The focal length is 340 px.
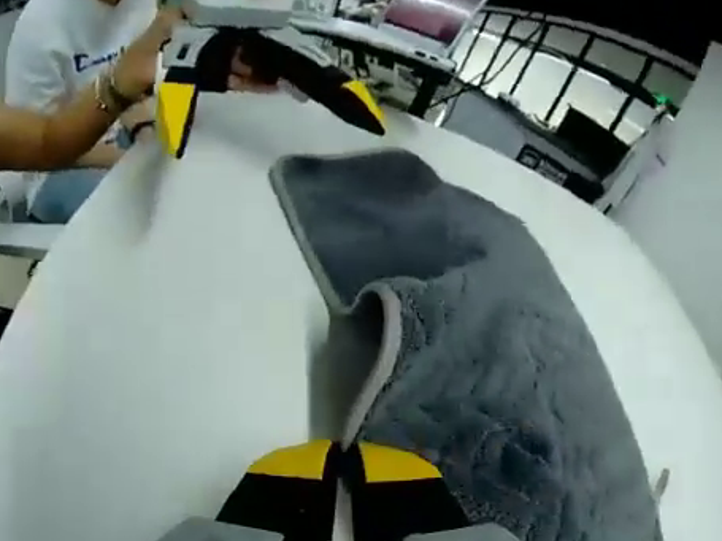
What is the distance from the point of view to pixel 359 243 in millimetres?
221

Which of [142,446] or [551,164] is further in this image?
[551,164]

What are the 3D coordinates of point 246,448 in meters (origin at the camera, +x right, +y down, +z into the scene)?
(-0.044, 0.069, 0.112)

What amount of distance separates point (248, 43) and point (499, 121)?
230.2 cm

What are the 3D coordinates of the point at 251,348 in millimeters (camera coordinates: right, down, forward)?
(-50, 36, 146)

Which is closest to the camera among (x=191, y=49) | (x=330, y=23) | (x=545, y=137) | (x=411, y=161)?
(x=191, y=49)

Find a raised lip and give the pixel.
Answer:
[391,326]

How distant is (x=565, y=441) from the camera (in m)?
0.159

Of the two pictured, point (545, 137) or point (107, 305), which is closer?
point (107, 305)

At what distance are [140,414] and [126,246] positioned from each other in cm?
10.0

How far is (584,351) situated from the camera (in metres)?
0.236

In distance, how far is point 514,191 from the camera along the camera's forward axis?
49.1cm

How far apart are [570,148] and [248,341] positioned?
2.925 metres

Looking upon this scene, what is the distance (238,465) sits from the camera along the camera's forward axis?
0.347 feet

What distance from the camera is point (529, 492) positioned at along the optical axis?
0.126 metres

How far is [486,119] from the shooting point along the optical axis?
2181 mm

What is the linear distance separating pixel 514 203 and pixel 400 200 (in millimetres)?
245

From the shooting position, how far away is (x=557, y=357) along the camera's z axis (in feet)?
0.703
